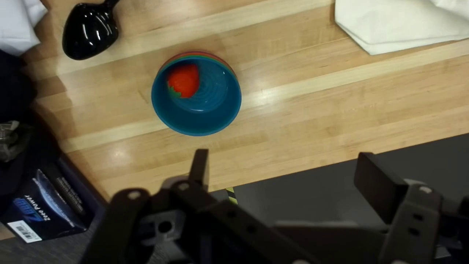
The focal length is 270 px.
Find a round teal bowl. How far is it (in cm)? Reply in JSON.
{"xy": [198, 123], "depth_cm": 41.9}
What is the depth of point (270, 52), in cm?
40.1
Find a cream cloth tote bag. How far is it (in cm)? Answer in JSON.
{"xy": [399, 25], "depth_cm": 39.4}
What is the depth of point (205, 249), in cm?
9.6
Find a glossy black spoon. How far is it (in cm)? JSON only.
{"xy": [89, 30], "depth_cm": 33.4}
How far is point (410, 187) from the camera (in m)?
0.119
